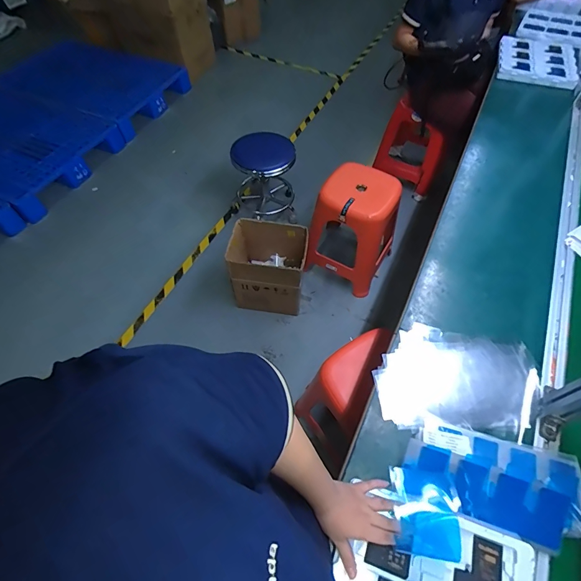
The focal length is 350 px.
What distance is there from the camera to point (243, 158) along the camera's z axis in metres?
1.587

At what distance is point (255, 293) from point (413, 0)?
1288 millimetres

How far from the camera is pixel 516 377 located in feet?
2.306

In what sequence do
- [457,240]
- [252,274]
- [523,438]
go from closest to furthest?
[523,438]
[252,274]
[457,240]

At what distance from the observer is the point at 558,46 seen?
1.404 meters

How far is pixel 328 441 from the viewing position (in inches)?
50.88

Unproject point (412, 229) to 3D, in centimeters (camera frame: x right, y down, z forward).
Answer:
(66.4, -33.1, 190.1)

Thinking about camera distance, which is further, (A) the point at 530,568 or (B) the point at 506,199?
(B) the point at 506,199

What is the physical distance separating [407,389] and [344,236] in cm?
88.6

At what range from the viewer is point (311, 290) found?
1.633 m

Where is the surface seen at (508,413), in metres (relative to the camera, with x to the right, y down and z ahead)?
(0.413, 0.234, 0.660)

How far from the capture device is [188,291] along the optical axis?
1495mm

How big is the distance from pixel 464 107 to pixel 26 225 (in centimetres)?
232.2

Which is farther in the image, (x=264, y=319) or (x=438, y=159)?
(x=438, y=159)

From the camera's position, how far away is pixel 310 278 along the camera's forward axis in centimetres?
166.1

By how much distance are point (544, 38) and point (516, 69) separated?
360mm

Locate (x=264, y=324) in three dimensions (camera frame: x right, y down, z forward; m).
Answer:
(-0.117, 0.150, 1.538)

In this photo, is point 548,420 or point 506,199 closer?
point 548,420

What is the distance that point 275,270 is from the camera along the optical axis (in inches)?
53.51

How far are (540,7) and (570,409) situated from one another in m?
1.863

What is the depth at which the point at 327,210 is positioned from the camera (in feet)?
4.564

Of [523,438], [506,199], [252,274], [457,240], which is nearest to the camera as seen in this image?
[523,438]

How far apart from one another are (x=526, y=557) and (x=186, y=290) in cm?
133.0
